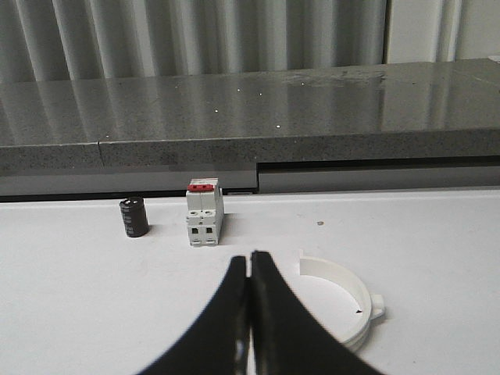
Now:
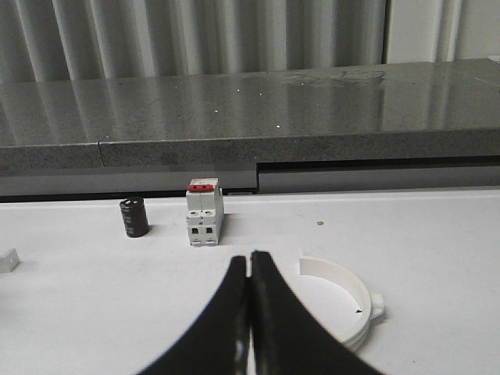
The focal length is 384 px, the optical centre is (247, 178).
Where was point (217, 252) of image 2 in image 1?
[217, 252]
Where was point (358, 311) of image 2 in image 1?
[358, 311]
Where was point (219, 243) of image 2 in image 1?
[219, 243]
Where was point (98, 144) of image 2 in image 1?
[97, 143]
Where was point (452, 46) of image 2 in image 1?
[453, 46]
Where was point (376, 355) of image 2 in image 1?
[376, 355]
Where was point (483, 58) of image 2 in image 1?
[483, 58]
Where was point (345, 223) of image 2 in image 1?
[345, 223]
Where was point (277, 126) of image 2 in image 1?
[277, 125]
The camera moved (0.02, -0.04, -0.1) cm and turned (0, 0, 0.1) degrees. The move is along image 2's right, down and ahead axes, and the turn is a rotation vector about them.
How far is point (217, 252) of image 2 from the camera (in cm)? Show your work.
In image 1: (217, 252)
Lens distortion: small
Corrected for the turn = (217, 252) rotated by (0, 0, -0.1) degrees = (217, 252)
Parallax in x = 217 - 217 = 0 px, too small to triangulate
Depth by eye ≈ 46.4 cm
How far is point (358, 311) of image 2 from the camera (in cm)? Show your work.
In image 1: (358, 311)
Lens distortion: small
Corrected for the turn = (358, 311) rotated by (0, 0, -0.1) degrees = (358, 311)
Parallax in x = 358 - 358 = 0 px, too small to triangulate
Depth by eye ≈ 36.6 cm
